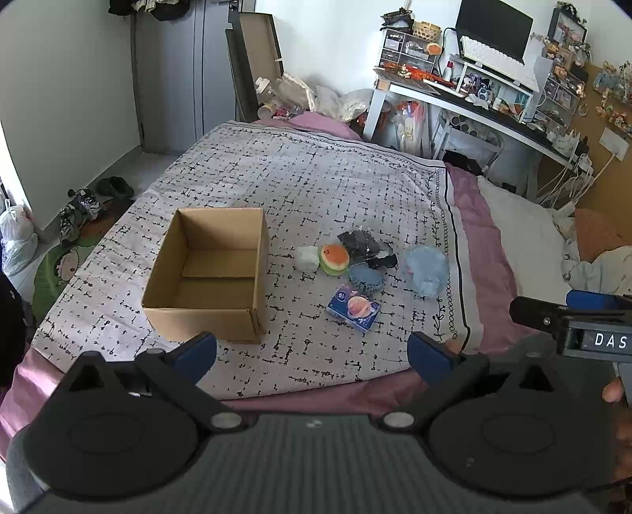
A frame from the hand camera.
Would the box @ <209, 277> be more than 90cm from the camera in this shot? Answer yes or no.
no

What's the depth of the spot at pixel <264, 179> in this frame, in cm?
68cm

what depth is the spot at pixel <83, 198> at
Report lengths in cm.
108cm

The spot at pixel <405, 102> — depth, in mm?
1075mm

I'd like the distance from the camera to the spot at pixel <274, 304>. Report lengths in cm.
45cm

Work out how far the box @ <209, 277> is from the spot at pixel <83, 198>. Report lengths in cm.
118cm

